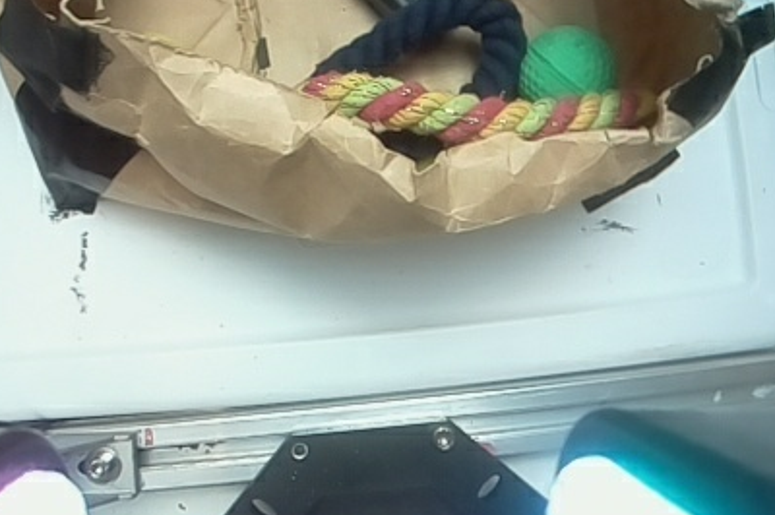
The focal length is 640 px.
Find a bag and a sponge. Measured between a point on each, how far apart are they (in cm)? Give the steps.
Bag: pixel (270, 140), depth ≈ 17.3 cm
Sponge: pixel (564, 64), depth ≈ 25.2 cm
Offset across the image ≈ 12.2 cm
Depth offset = 25.2 - 17.3 = 7.9 cm
Straight-line distance = sqrt(offset across the image^2 + depth offset^2) = sqrt(12.2^2 + 7.9^2) = 14.5 cm
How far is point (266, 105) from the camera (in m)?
0.171
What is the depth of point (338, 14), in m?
0.293
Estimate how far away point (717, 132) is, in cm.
28.2
